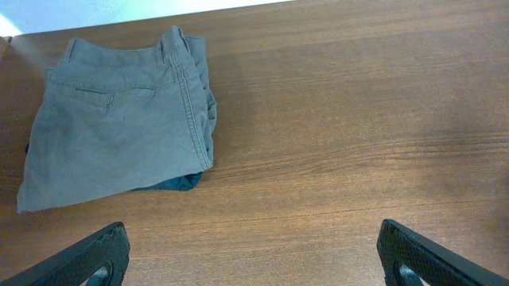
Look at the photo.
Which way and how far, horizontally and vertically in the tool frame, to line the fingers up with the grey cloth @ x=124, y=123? Left 7.1 inches / down 2.3 inches
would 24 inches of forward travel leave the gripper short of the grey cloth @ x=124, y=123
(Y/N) N
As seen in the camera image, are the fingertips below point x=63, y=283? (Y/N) N
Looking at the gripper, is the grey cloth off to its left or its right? Left
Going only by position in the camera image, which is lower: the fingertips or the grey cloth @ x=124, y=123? The fingertips
